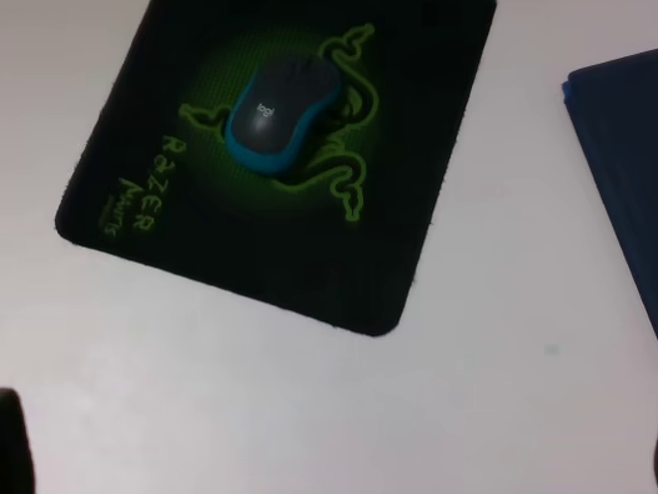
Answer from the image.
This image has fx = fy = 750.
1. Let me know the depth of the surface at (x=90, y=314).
Somewhere near 50.2cm.
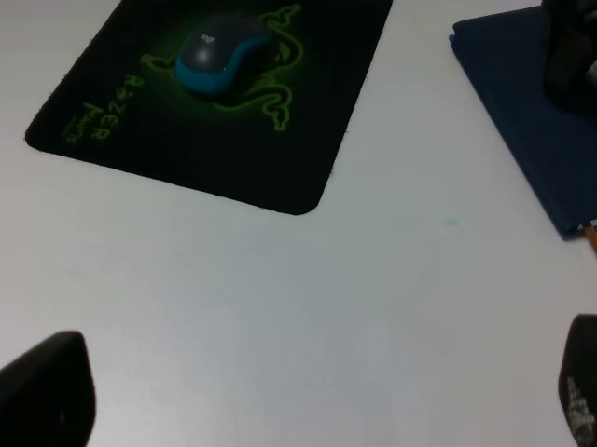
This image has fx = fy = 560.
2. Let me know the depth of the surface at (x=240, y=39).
Somewhere near 45.9cm.
